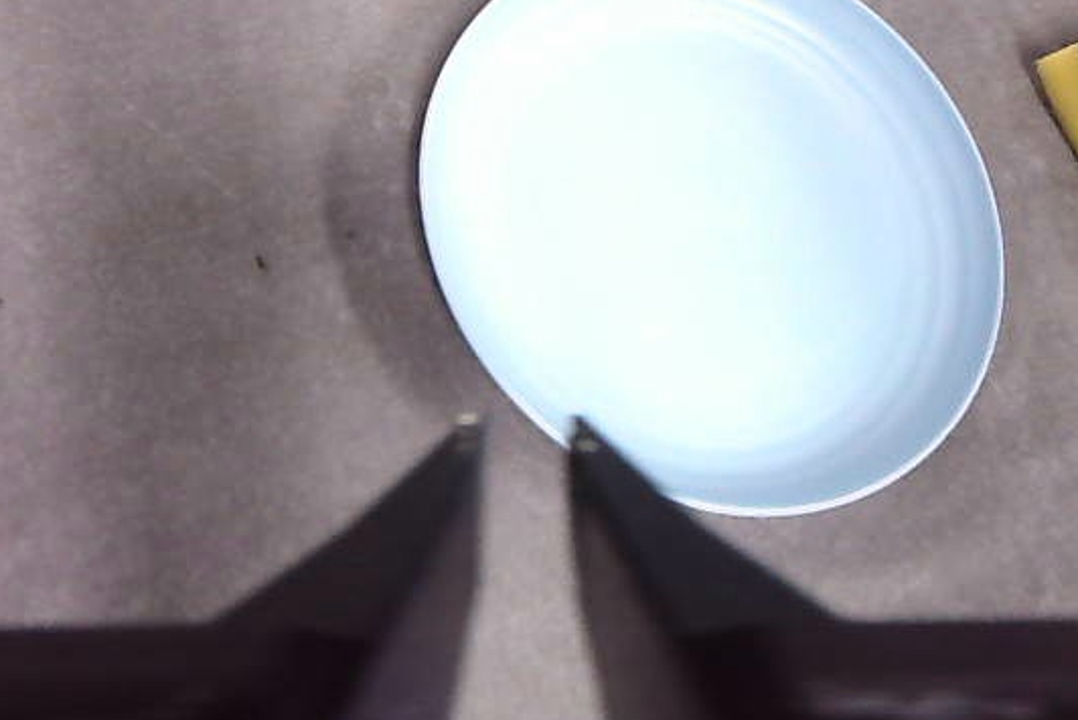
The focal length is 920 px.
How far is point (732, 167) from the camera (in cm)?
33.4
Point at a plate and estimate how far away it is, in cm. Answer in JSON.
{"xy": [710, 209], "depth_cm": 32.6}
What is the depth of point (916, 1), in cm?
38.8
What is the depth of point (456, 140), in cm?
30.8
